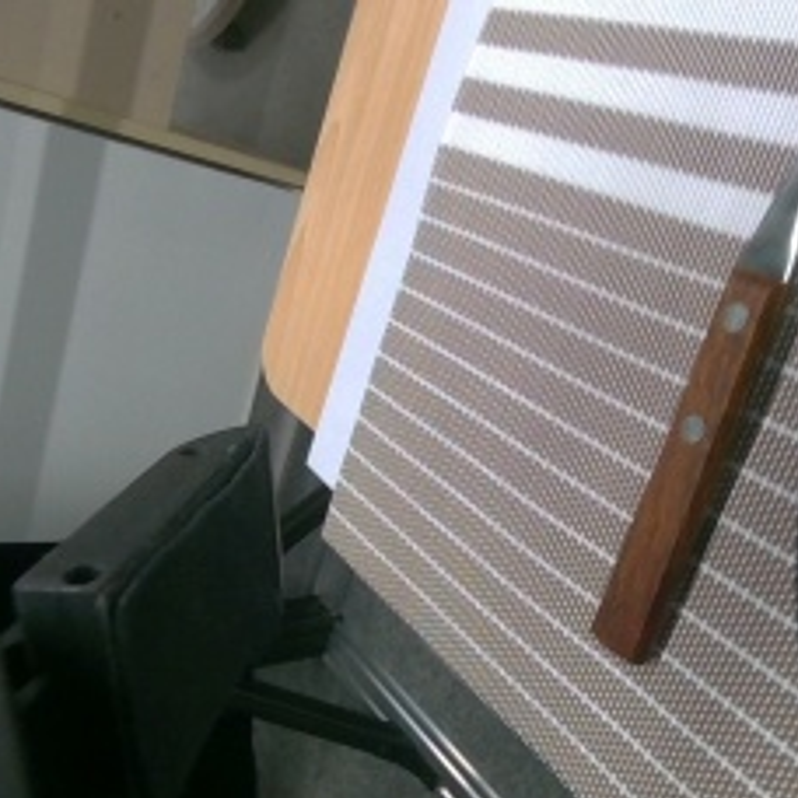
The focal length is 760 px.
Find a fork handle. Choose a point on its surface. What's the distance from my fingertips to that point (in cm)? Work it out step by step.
Where the fingertips would meet: pixel (566, 470), depth ~ 11.4 cm
Fork handle: pixel (652, 568), depth ~ 18.3 cm
Forward = object depth - fingertip depth = 18.3 - 11.4 = 6.9 cm
Right of the fingertips ~ 2.7 cm
Down from the fingertips ~ 2.8 cm
Total distance = sqrt(forward**2 + right**2 + down**2) = sqrt(6.9**2 + 2.7**2 + 2.8**2) = 7.9 cm
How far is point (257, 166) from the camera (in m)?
1.288
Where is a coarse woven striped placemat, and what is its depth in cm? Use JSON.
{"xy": [638, 103], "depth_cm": 20.5}
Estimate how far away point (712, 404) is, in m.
0.172
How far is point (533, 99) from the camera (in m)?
0.232
